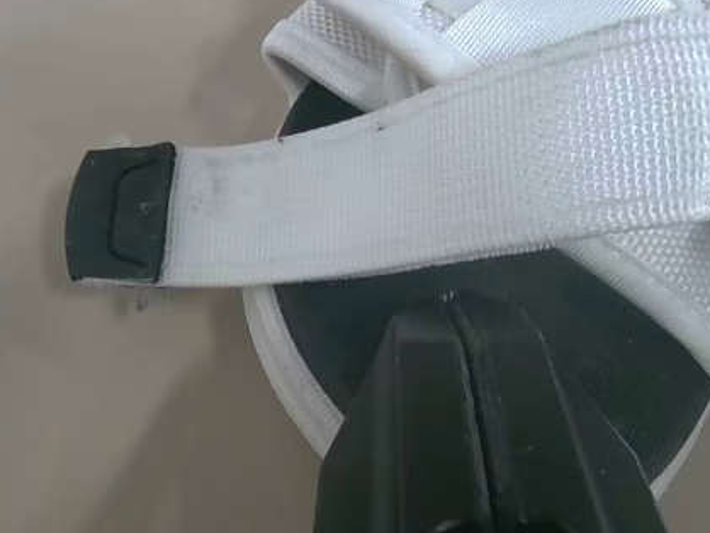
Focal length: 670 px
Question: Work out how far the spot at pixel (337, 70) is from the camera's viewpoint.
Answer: 4.6 in or so.

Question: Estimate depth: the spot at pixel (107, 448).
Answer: That's 4.2 in.

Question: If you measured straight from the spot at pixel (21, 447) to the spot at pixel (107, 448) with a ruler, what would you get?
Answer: roughly 0.5 in

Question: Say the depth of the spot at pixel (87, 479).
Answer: Somewhere near 4.0 in.

